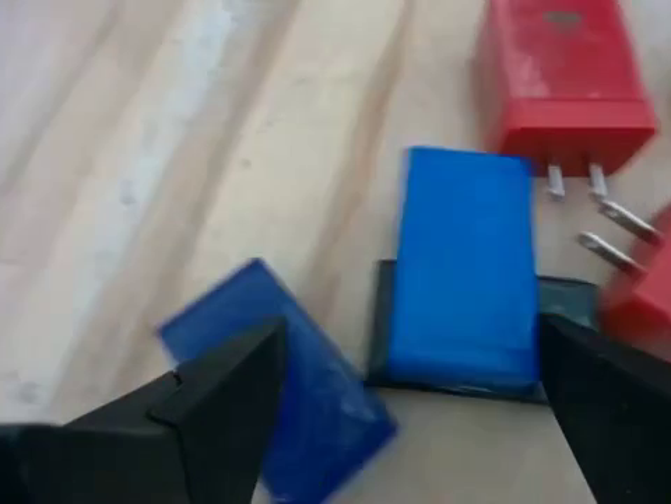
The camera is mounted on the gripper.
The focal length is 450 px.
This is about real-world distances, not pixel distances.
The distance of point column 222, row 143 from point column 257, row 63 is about four centimetres.
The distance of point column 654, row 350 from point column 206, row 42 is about eighteen centimetres.
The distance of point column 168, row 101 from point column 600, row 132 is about fourteen centimetres.
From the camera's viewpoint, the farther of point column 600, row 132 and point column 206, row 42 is point column 206, row 42.
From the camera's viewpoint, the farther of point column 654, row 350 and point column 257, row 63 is point column 257, row 63.
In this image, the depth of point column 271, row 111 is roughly sixteen centimetres.
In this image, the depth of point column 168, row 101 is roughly seventeen centimetres.
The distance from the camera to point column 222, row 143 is sixteen centimetres.
